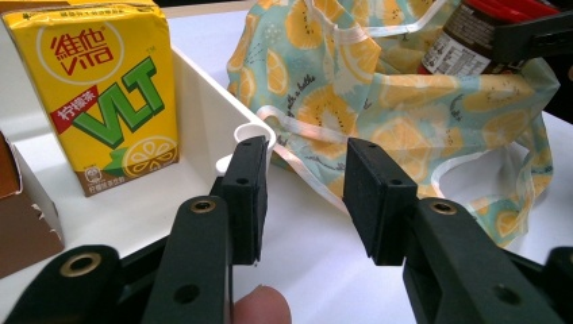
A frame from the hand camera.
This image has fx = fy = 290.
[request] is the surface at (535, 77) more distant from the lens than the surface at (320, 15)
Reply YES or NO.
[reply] YES
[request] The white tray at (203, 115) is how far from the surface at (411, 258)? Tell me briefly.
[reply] Just about 139 millimetres.
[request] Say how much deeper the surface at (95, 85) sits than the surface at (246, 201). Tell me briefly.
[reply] The surface at (95, 85) is farther by 68 millimetres.
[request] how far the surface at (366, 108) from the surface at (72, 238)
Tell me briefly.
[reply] Close to 192 millimetres.
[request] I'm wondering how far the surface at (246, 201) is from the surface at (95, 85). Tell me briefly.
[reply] About 119 millimetres apart.
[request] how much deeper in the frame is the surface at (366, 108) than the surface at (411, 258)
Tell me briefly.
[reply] It's 114 millimetres farther away.
